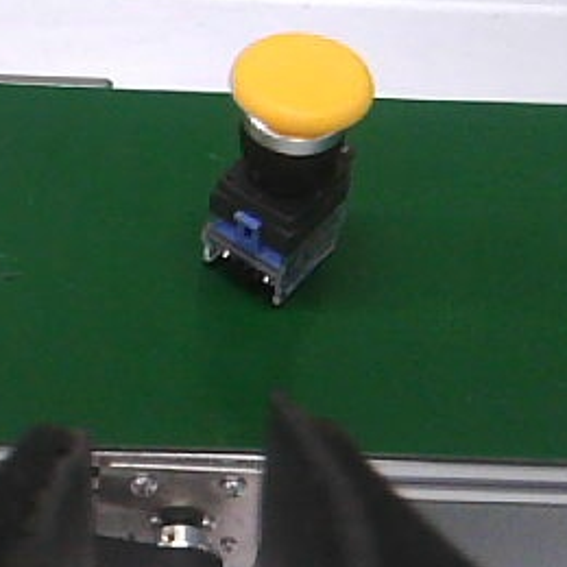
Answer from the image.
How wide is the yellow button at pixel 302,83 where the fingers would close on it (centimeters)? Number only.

3.7

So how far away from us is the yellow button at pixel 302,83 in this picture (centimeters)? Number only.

27.6

